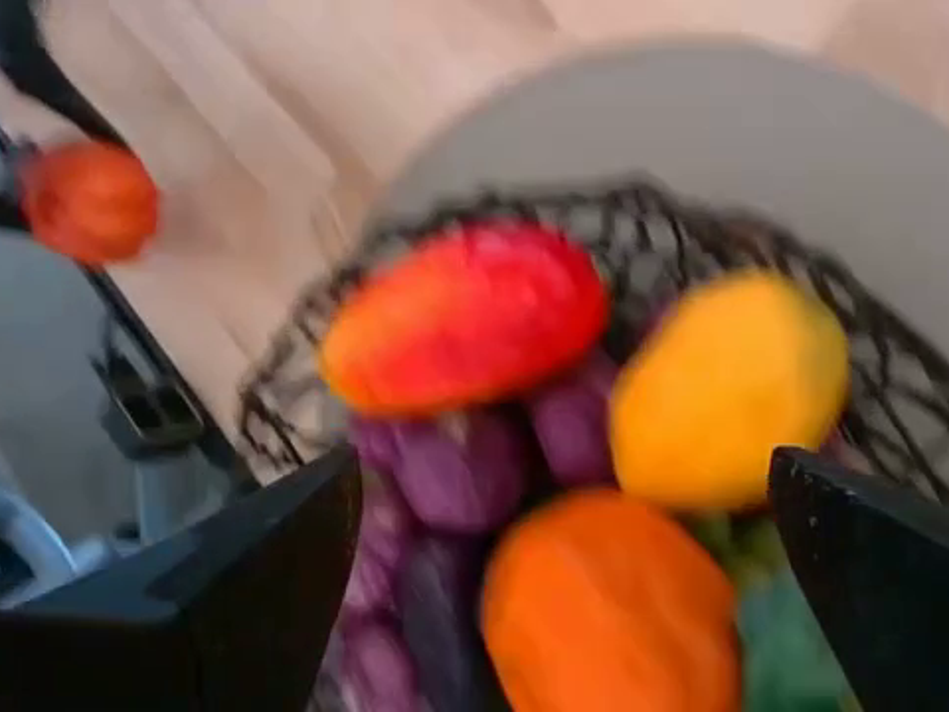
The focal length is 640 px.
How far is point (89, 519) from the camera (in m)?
1.872
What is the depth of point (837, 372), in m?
0.177
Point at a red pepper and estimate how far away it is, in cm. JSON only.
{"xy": [477, 317], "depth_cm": 20.4}
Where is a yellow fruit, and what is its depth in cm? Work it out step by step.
Pixel: (732, 384)
Endpoints: (649, 499), (809, 296)
Apparent size = √((809 - 649)² + (499 - 296)²) = 258 px
True size ≈ 7.3 cm
Distance from the camera = focal length · true size / apparent size = 640 · 7.3 / 258 = 18.1 cm
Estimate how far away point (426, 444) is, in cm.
23.2
